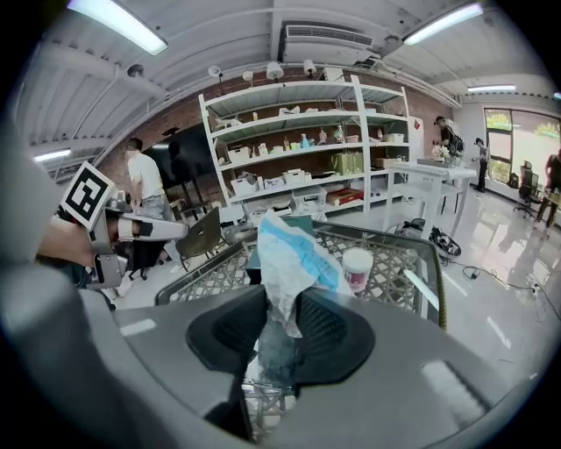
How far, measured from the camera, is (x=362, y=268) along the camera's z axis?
20.7 cm

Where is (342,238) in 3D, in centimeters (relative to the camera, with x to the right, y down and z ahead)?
(19.6, 5.9, 41.4)

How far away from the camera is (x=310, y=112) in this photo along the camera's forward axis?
1272 mm

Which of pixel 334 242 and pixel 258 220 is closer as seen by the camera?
pixel 334 242

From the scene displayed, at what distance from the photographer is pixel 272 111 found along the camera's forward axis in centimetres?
169.7

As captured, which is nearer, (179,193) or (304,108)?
(304,108)

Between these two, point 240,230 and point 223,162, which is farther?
point 240,230

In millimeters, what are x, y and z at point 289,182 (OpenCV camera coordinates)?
(84, -492, 1647)

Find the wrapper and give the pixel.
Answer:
(285,250)

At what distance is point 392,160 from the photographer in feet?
5.230

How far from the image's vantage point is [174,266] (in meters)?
1.528

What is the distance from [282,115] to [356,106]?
4.894ft

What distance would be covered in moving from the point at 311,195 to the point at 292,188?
0.274 m

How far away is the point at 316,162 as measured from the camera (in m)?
2.086

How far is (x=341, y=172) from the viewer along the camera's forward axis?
1639 mm

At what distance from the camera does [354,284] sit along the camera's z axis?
227 mm

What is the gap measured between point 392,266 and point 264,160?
215.0cm

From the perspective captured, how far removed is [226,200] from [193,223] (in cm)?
129.6
